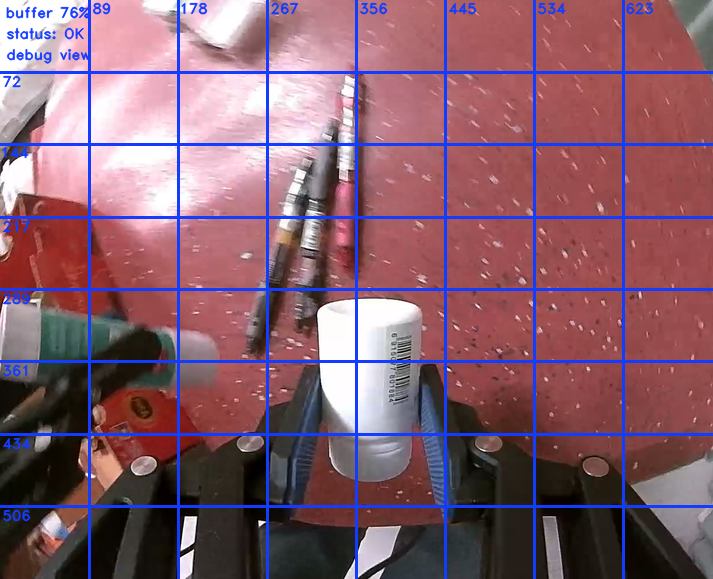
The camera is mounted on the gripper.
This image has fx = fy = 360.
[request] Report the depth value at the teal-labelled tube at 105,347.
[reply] 12.4cm.
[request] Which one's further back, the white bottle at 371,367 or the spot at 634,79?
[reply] The spot at 634,79.
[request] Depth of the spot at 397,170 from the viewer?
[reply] 24.1cm.
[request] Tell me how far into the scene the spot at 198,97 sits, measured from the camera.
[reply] 28.5cm.
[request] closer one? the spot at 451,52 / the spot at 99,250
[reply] The spot at 451,52.
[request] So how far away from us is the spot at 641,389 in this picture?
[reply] 20.1cm.
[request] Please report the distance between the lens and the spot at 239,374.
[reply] 28.7cm.
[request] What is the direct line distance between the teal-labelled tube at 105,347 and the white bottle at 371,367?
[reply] 11.2cm.
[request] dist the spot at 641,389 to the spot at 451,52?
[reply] 29.7cm.
